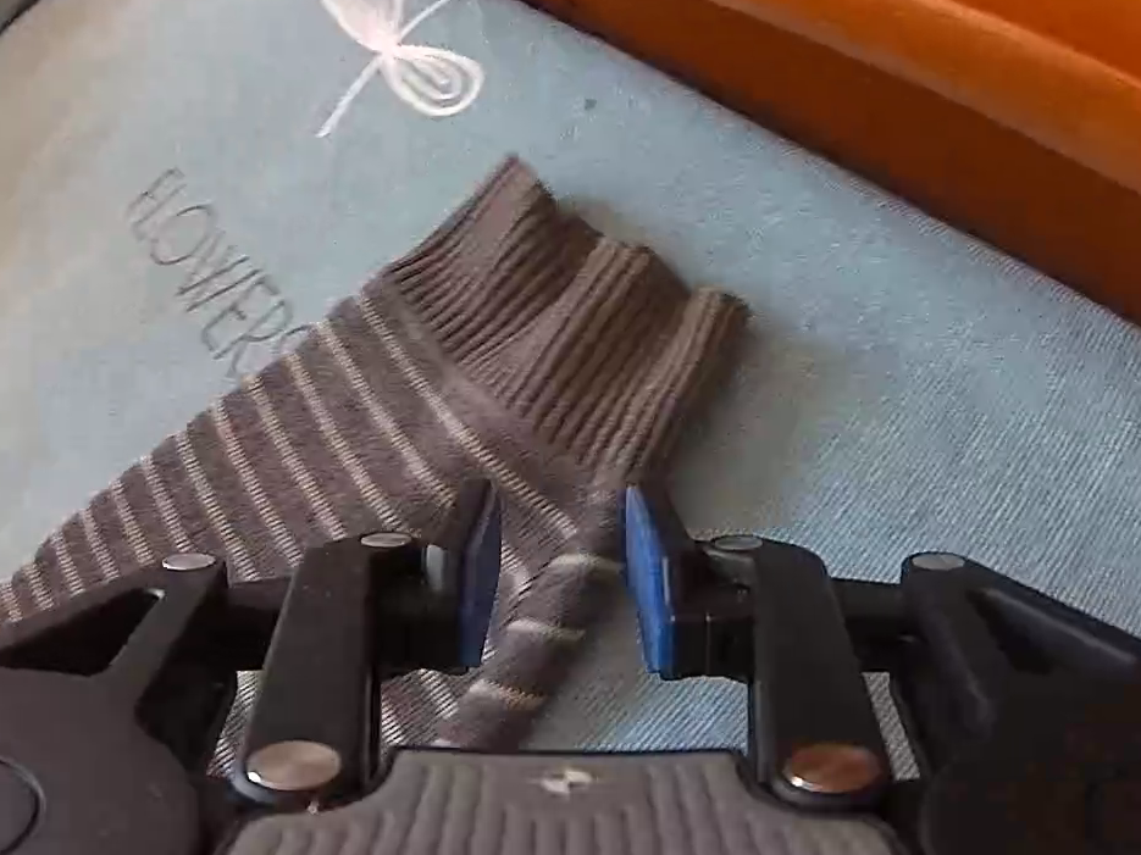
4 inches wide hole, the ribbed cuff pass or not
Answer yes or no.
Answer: yes
